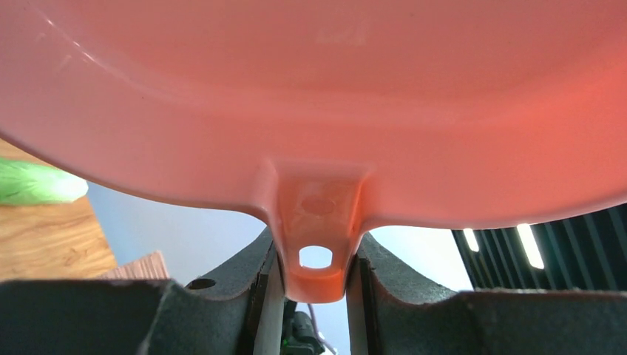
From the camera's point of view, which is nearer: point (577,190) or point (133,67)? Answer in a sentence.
That's point (577,190).
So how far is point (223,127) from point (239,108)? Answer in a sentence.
I'd say 0.8 cm.
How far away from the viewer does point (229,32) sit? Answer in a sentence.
That's 8.7 cm.
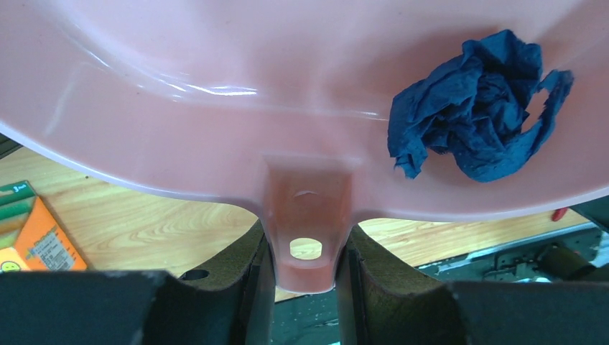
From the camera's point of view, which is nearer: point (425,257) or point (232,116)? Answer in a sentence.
That's point (232,116).
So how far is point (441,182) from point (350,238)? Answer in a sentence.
I'd say 3.7 cm.
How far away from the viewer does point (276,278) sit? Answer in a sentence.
That's 11.2 cm.
